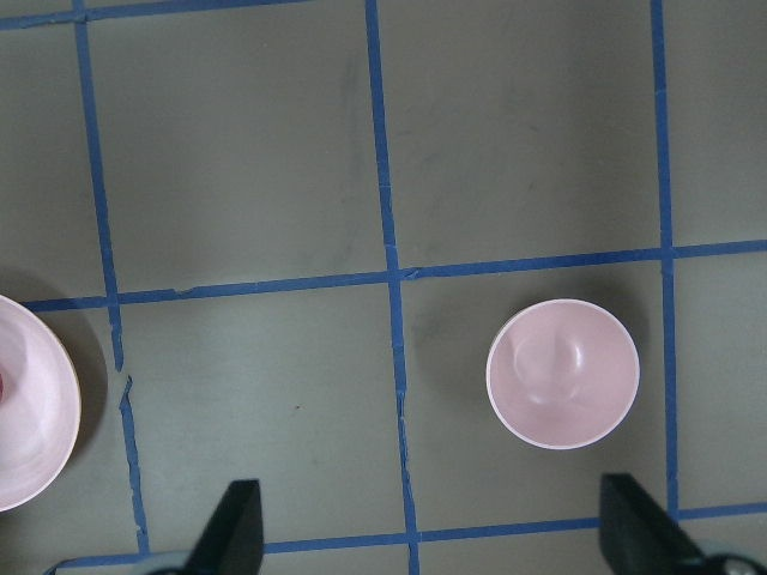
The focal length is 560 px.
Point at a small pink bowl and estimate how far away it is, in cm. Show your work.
Pixel: (563, 359)
Opposite edges: (487, 374), (639, 374)
Apparent size = 639 - 487 = 152 px
Actual size ≈ 11.9 cm
Depth = focal length * actual size / apparent size = 560 * 11.9 / 152 = 43.8 cm
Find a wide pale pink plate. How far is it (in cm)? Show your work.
Pixel: (41, 392)
Opposite edges: (40, 320), (40, 491)
Apparent size = 491 - 320 = 171 px
Actual size ≈ 14.8 cm
Depth = focal length * actual size / apparent size = 560 * 14.8 / 171 = 48.5 cm
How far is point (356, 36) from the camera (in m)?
0.463
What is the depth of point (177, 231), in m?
0.479
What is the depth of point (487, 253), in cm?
48.2
